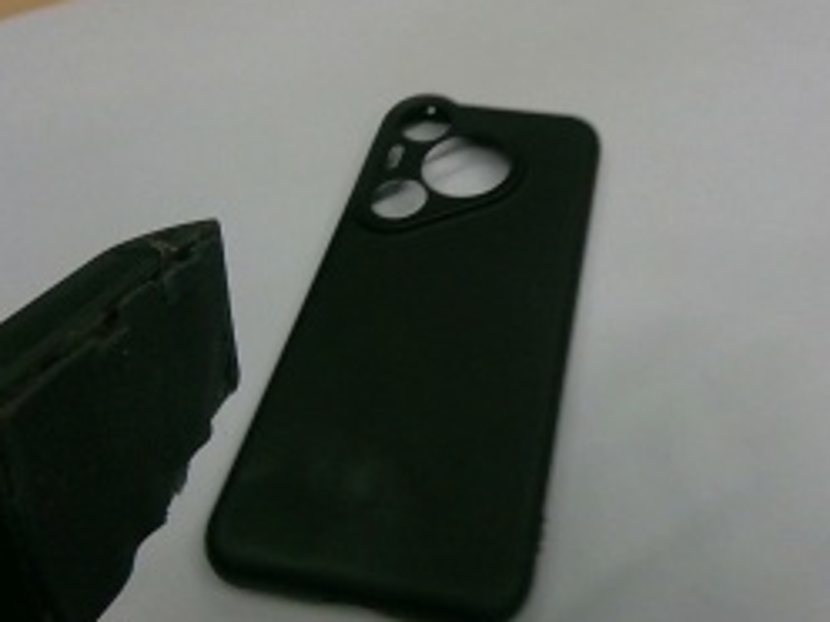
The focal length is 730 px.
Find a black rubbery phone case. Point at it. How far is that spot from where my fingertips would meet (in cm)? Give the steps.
Where the fingertips would meet: at (584, 273), depth: about 11.4 cm
Black rubbery phone case: at (376, 513), depth: about 16.9 cm
Ahead = object depth - fingertip depth = 16.9 - 11.4 = 5.5 cm
Right of the fingertips: about -4.4 cm
Down from the fingertips: about 6.0 cm
Distance = sqrt(ahead^2 + right^2 + down^2) = sqrt(5.5^2 + (-4.4)^2 + 6.0^2) = 9.3 cm
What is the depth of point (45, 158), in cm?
26.0
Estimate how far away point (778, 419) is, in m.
0.193
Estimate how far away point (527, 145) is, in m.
0.245
